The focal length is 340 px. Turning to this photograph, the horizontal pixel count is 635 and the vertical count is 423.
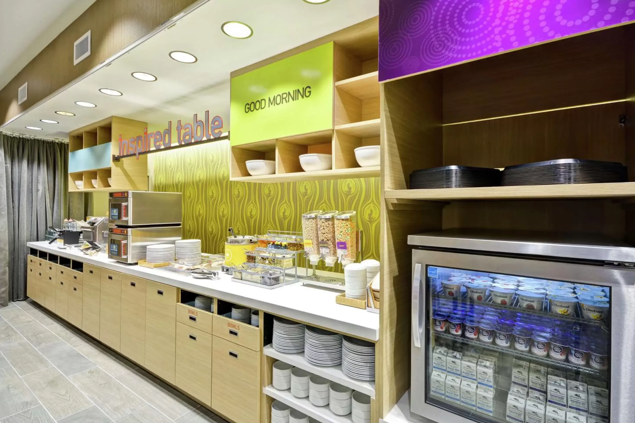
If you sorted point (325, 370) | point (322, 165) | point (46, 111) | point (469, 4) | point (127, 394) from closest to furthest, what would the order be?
point (469, 4), point (325, 370), point (322, 165), point (127, 394), point (46, 111)

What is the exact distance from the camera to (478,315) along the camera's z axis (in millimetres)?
1227

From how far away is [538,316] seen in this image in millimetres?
1121

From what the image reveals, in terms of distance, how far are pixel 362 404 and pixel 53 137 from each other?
18.7 feet

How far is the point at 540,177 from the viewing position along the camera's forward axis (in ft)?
3.28

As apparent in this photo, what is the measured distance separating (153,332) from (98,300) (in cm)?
106

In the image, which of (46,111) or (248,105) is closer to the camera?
(248,105)

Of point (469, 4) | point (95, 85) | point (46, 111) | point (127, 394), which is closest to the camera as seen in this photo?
point (469, 4)

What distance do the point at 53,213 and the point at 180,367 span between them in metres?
4.17

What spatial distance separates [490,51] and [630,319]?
86 cm

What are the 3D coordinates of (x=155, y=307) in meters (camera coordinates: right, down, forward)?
(-1.20, 0.71, 2.49)

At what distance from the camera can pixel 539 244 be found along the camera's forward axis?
101cm

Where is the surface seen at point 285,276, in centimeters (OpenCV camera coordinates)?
(-22, 45, 234)

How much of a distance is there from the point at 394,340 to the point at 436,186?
2.21ft

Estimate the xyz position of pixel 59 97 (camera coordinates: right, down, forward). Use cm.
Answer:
(-245, -108, 320)

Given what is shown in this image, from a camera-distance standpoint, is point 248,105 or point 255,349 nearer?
point 255,349

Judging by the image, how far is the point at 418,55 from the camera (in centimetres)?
119

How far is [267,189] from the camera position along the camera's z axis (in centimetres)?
303

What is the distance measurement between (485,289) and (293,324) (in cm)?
97

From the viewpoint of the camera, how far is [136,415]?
86.4 inches

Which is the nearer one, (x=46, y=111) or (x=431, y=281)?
(x=431, y=281)

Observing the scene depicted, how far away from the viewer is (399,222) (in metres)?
1.41

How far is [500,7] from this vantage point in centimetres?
100
